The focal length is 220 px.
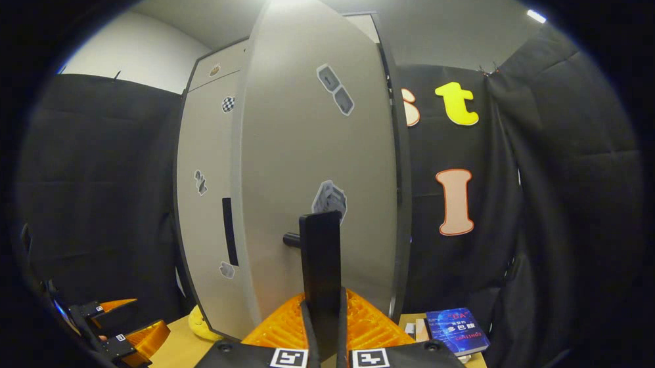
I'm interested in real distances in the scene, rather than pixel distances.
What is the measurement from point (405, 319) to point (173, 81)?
7.740ft

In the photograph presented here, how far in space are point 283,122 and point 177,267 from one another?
40.70 inches

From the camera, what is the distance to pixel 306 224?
4.20 inches

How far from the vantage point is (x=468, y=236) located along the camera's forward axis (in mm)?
733

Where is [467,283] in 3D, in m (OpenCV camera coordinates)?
(0.645, 0.495, 0.703)

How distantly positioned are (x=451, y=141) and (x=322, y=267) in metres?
0.91

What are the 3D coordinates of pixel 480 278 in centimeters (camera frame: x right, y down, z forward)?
(70.4, 46.7, 67.9)

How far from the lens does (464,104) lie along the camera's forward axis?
0.78m

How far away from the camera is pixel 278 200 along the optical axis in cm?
14.3

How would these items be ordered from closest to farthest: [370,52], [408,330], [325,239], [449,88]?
[325,239] → [370,52] → [408,330] → [449,88]

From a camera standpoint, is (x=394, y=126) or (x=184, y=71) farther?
(x=184, y=71)

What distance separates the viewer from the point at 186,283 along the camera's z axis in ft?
2.44

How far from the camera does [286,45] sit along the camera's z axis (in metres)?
0.15

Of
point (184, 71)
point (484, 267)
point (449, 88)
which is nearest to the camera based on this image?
point (484, 267)

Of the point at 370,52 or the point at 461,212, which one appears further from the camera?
the point at 461,212

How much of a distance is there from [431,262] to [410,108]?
0.77 m

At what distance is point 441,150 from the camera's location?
802 millimetres

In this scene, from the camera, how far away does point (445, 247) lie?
759 millimetres

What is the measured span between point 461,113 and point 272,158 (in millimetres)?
985

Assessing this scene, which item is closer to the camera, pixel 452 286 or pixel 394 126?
pixel 394 126

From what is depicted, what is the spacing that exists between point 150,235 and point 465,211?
1.47 metres

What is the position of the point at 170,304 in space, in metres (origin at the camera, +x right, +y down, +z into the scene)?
(-0.856, 0.701, 0.709)

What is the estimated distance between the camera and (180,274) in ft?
2.44
